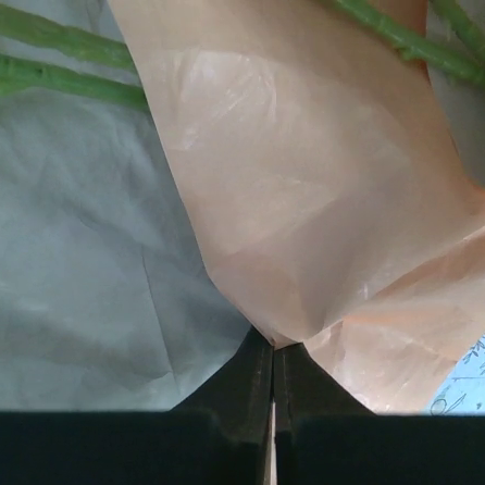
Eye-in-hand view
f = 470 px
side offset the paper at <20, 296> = Left 67 mm.
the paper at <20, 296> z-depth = 123 mm.
